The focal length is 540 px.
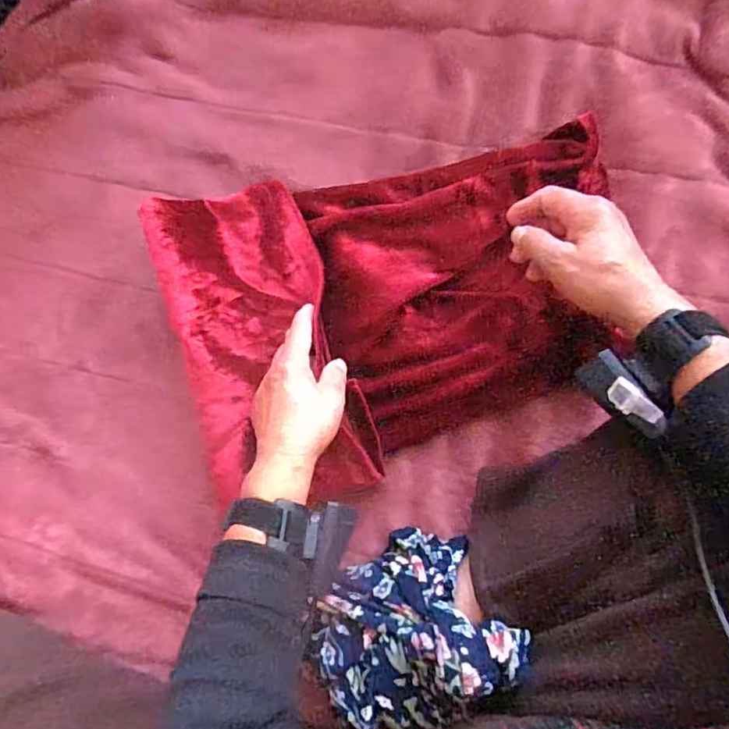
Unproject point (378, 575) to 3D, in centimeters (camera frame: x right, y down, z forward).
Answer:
(1.3, 18.7, 48.4)

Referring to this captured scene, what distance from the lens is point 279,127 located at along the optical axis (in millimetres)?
541

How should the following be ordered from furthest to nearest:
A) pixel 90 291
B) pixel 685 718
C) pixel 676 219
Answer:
pixel 90 291 → pixel 676 219 → pixel 685 718

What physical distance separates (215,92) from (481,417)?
1.364 ft

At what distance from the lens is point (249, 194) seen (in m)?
0.498

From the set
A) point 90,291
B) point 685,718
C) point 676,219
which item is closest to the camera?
point 685,718

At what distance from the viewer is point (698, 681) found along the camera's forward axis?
1.089 ft

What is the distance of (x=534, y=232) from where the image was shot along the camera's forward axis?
420mm

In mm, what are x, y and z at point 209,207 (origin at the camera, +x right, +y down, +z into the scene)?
(-141, -143, 489)

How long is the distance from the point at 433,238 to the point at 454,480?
23.2 centimetres

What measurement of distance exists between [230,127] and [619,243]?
38.3 centimetres

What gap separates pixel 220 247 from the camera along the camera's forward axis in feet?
1.620

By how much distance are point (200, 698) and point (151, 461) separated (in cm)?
29.0

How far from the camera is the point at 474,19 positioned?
1.639ft

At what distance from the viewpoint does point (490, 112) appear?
496 millimetres

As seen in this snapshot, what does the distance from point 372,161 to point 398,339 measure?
177 mm

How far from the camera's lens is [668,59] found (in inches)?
19.03

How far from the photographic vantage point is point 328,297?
1.697 feet

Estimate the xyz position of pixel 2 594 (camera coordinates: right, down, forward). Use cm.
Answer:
(-38.1, 24.2, 57.1)

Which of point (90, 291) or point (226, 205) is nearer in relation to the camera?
point (226, 205)

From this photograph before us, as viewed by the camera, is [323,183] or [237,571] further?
[323,183]

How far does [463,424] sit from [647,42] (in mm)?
381

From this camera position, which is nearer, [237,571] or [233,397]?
[237,571]
